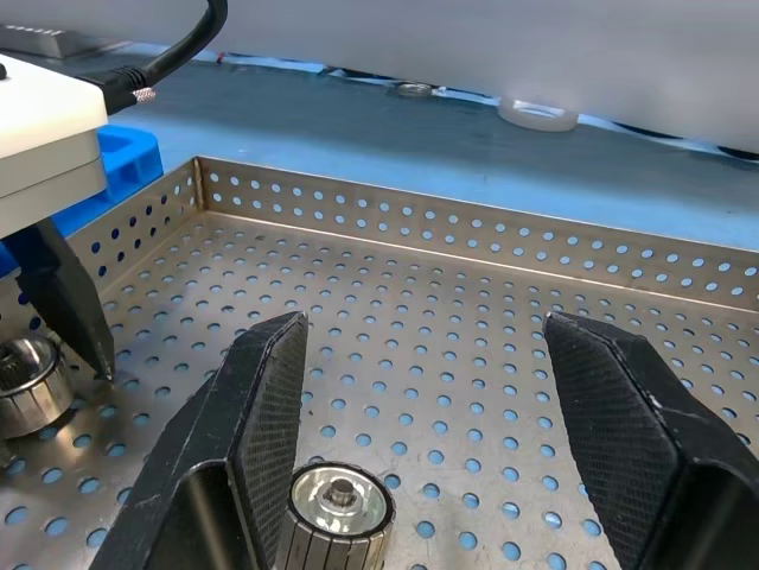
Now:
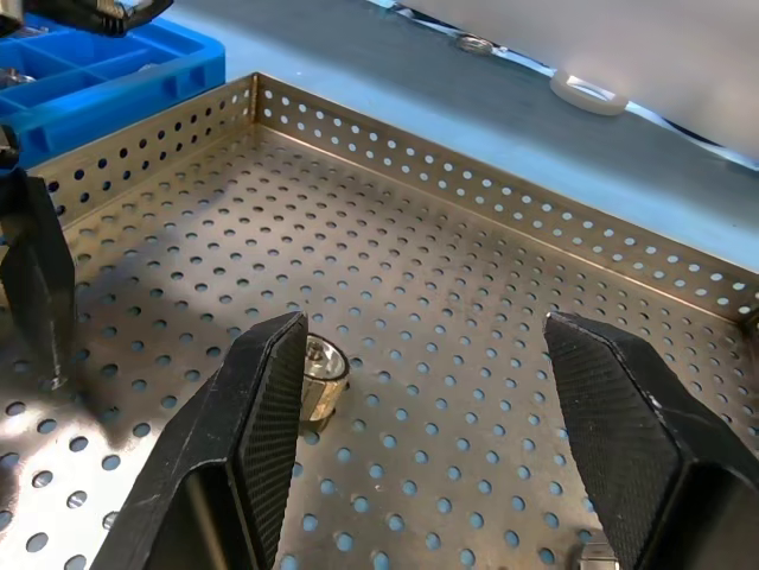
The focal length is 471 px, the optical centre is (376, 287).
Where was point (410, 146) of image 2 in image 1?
[384, 201]
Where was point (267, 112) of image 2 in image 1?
[216, 196]
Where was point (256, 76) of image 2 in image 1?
[197, 160]
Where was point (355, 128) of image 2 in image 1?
[318, 194]
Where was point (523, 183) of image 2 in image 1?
[516, 215]
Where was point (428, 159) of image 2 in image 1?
[406, 211]
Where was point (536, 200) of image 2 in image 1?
[535, 230]
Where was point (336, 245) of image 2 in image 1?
[328, 331]
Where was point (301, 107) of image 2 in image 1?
[254, 183]
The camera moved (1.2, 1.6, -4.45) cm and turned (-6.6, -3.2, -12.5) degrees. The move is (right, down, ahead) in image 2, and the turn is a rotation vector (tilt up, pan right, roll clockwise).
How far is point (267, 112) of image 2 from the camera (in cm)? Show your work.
In image 1: (216, 196)
Lens distortion: small
Corrected for the turn = (216, 196) rotated by (6.6, 3.2, 12.5) degrees = (270, 110)
Disparity in x = 270 - 267 = 3 px, too small to triangulate
Depth by eye ≈ 35.5 cm
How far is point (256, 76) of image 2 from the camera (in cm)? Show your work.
In image 1: (197, 160)
Lens distortion: small
Corrected for the turn = (197, 160) rotated by (6.6, 3.2, 12.5) degrees = (258, 69)
Disparity in y = 69 - 76 = -7 px, too small to triangulate
Depth by eye ≈ 33.9 cm
